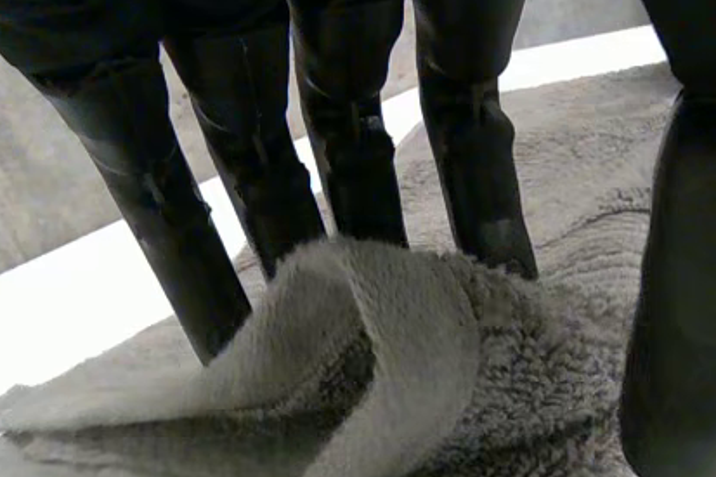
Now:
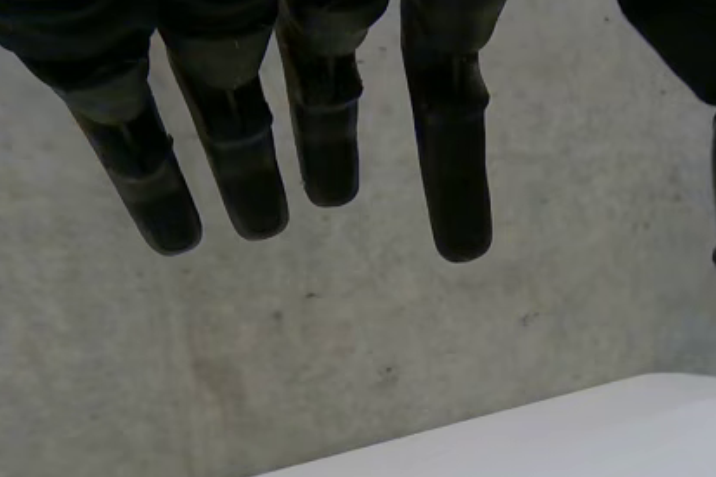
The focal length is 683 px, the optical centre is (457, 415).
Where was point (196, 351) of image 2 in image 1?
out of view
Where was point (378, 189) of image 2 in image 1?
out of view
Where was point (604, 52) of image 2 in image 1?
out of view
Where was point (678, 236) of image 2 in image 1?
out of view
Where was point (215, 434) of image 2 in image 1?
[10, 200]
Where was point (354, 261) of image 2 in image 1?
out of view
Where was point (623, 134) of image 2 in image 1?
out of view
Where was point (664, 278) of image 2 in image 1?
out of view
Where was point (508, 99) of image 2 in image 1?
out of view
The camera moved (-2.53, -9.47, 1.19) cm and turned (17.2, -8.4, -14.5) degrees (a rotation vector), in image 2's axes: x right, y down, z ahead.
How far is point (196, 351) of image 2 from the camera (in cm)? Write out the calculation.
Match in image 1: out of view, so can't triangulate
Estimated depth ~ 62.7 cm
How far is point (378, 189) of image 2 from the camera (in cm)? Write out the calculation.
Match in image 1: out of view, so can't triangulate
Estimated depth ~ 70.8 cm
